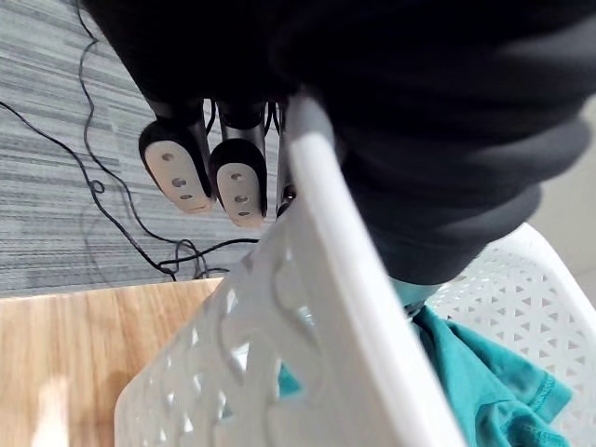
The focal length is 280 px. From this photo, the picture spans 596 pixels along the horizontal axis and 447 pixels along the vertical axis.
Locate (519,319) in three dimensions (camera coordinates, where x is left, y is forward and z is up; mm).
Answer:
(-157, 208, -64)

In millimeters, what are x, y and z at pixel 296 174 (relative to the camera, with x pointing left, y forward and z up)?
(2, 52, 11)

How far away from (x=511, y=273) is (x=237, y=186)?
21.3cm

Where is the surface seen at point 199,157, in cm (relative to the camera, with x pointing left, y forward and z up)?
(4.0, 10.8, 2.9)

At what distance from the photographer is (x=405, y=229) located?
0.062 metres

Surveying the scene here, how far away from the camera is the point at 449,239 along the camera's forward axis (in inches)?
2.42

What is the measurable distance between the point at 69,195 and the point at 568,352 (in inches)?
35.04

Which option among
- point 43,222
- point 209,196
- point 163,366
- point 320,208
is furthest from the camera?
point 43,222

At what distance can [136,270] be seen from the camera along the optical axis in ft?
2.264

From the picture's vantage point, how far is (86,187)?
2.276 feet

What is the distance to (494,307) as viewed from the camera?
218 mm

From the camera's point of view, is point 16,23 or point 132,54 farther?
point 16,23

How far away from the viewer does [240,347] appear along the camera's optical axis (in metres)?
0.061

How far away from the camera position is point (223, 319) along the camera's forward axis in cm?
6.7

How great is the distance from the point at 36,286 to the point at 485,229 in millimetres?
783

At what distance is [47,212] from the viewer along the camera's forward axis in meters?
0.627

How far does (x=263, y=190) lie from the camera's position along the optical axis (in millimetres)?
117

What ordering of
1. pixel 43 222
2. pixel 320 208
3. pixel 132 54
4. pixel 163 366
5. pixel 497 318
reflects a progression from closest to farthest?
pixel 320 208 → pixel 132 54 → pixel 163 366 → pixel 497 318 → pixel 43 222

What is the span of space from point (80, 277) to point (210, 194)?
2.226 ft

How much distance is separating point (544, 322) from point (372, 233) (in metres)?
0.214

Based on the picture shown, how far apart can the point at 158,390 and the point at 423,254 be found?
89 millimetres

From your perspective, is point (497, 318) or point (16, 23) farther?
point (16, 23)

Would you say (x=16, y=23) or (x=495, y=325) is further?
(x=16, y=23)
